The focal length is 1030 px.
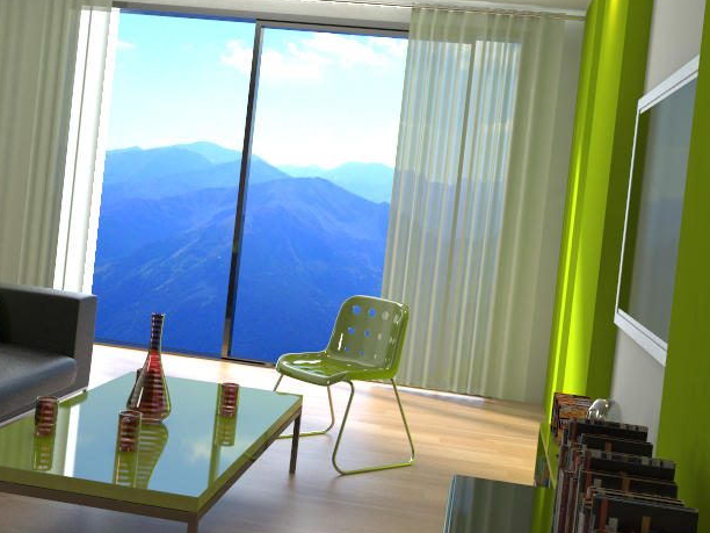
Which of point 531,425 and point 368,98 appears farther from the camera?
point 368,98

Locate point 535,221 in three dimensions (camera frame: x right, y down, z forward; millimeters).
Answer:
(1188, -301, 6840)

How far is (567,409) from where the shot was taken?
408cm

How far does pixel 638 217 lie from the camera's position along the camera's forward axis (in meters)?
3.96

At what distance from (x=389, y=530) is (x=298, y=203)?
9618 millimetres

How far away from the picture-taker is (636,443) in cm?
219

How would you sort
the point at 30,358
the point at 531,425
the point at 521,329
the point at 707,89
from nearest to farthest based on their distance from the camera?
the point at 707,89
the point at 30,358
the point at 531,425
the point at 521,329

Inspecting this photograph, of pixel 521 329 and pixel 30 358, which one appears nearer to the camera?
pixel 30 358

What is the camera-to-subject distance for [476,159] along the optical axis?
6.90m

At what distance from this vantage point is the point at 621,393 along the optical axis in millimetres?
4183

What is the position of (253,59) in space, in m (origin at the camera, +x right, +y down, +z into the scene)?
(-0.72, -1.46, 7.19)

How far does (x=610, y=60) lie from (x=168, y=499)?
10.1ft

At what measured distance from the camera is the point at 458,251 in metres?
6.91

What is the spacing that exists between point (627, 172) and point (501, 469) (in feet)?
5.31

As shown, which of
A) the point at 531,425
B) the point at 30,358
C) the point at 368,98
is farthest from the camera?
the point at 368,98

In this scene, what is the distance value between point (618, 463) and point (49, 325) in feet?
11.9

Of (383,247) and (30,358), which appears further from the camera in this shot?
(383,247)

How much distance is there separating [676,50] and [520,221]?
10.5 feet

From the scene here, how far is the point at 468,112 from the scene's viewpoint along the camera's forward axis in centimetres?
686

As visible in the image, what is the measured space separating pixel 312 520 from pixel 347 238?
31.1 ft

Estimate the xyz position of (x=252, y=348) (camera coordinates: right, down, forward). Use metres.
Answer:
(-1.35, 1.08, 13.53)

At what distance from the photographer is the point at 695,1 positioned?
3394 millimetres

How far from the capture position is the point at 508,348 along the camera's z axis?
22.6ft
